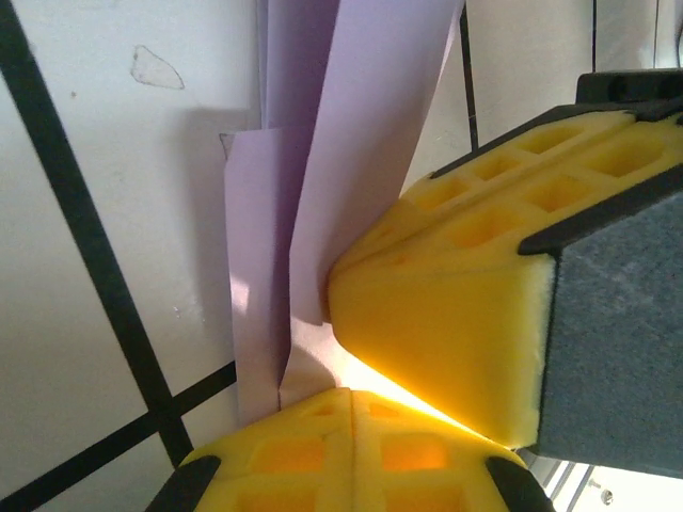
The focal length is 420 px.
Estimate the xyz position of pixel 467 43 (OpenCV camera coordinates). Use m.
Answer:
(0.034, -0.058, 0.112)

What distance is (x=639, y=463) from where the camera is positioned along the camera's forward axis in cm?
6.8

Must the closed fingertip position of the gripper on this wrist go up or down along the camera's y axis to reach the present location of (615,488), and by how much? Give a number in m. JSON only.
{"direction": "down", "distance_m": 0.113}

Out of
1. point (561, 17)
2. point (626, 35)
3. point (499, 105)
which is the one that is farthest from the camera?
point (626, 35)

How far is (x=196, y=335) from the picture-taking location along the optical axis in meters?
0.070

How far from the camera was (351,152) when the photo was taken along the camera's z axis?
0.273ft

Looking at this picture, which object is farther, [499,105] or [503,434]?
[499,105]

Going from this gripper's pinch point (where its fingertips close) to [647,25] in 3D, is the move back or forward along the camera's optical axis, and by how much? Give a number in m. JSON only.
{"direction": "forward", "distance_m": 0.127}

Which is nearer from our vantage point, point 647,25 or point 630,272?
point 630,272

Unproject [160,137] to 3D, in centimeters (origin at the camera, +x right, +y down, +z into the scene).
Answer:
(-2.6, -1.8, 6.2)

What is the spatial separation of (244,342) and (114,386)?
0.022 m

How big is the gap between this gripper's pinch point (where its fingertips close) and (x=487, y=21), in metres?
0.111

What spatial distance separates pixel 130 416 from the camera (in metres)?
0.064

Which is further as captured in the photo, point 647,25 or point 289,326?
point 647,25

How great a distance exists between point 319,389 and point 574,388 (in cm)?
4.7

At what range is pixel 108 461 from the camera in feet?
0.205

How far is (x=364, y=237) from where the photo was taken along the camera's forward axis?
0.086 meters

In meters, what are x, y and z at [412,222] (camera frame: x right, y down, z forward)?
(0.014, -0.007, 0.081)

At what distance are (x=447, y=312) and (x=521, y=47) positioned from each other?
0.360ft

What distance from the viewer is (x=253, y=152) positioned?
7.1cm

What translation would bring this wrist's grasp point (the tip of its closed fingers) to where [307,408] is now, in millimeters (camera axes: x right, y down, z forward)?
(-8, -5, -13)

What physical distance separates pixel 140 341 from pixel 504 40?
12.7 cm

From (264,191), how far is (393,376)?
0.040m

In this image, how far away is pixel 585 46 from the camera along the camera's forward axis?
167 millimetres

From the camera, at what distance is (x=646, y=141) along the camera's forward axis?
65 mm

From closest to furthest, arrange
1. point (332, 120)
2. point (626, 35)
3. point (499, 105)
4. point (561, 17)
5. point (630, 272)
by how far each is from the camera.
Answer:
point (630, 272) → point (332, 120) → point (499, 105) → point (561, 17) → point (626, 35)

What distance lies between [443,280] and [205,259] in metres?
0.038
